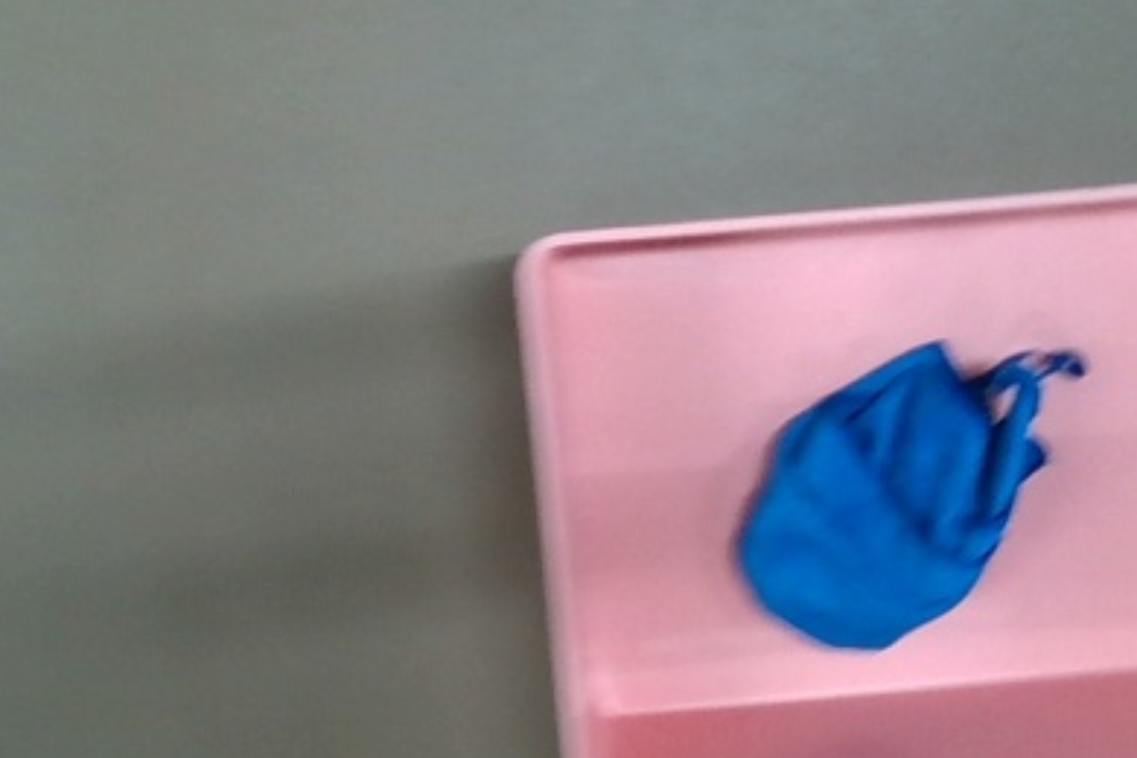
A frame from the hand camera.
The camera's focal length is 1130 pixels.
From the camera, how far is the wad near (887, 494) (m)? Number only.
Answer: 0.484
I need the width of the wad near (887, 494). I need it in m. Number only.
Answer: 0.097
Depth estimate for the bin near (558, 540), please. I need it in m. Number only.
Answer: 0.421
How distant is the bin near (558, 540) from the wad near (887, 494) (m)? Number only.
Answer: 0.155
